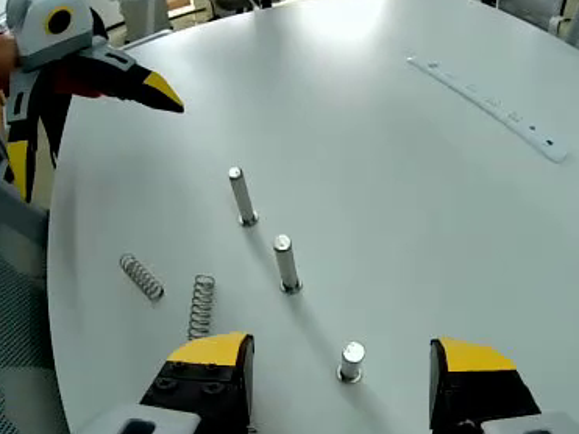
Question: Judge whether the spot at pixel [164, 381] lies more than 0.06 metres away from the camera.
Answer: yes

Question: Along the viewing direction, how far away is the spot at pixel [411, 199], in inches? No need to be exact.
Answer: It's 12 inches away.

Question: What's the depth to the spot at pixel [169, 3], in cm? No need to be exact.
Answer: Around 314 centimetres.

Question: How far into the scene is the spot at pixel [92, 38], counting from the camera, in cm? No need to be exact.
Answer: Estimated at 25 centimetres.

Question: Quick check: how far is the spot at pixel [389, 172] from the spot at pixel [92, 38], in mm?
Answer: Roughly 332 millimetres in a straight line.

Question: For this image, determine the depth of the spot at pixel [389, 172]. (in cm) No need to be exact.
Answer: Roughly 32 centimetres.

